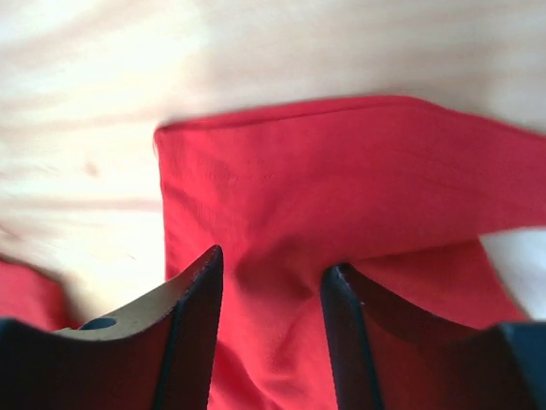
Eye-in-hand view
Input: I need to know which of the spot at (481,314) and the spot at (211,15) is farther from the camera.
Output: spot at (211,15)
Input: Estimate the camera's range to the spot at (424,50). In cm, please.
Output: 11.5
Input: need distance the spot at (284,348) to the spot at (342,11)
In cm, please.
Output: 12.9
Input: In three-dimensional space, how far apart are the spot at (428,336) and the spot at (481,314)? In cm, please.
Output: 6.9
Input: Depth to the spot at (284,348), please. In cm, please.
Output: 15.6
Input: What's the camera-distance offset of the spot at (178,232) beyond the spot at (342,11)? In cm, please.
Output: 5.0
